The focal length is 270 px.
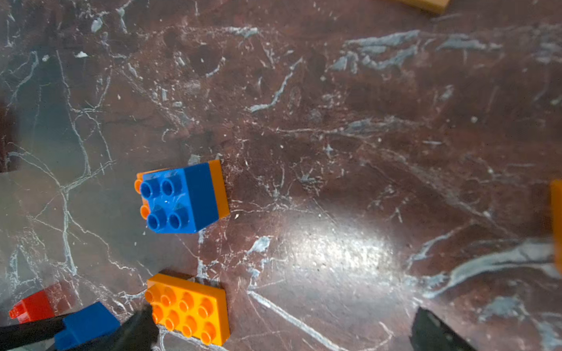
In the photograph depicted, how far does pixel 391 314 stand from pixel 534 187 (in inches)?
3.05

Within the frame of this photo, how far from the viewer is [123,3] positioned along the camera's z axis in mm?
168

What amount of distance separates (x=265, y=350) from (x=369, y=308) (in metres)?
0.076

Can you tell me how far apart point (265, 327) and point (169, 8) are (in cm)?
18.7

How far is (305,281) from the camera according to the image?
0.483 feet

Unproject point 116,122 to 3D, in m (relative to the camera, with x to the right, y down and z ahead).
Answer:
(-0.119, -0.036, 0.192)

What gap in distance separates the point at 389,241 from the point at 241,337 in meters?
0.117

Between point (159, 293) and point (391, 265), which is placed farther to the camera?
point (159, 293)

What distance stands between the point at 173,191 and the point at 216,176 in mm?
28

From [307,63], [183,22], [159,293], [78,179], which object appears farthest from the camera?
[78,179]

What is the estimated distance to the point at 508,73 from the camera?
0.308 ft

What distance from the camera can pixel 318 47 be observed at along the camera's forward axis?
0.396 ft

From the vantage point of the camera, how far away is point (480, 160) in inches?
4.04

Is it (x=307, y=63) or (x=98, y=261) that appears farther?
(x=98, y=261)

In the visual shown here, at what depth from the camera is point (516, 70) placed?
0.305 feet

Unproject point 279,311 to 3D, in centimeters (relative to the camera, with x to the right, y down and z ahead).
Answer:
(-0.1, 7.5, 15.9)

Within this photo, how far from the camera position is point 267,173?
0.145 metres

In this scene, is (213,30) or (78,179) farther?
(78,179)

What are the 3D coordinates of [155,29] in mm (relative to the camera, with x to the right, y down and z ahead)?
(-76, -83, 160)

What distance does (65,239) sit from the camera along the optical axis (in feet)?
0.834

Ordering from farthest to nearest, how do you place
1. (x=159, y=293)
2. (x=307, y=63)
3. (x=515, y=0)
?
(x=159, y=293), (x=307, y=63), (x=515, y=0)

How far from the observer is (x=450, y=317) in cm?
11.8

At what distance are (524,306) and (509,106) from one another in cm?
7.3
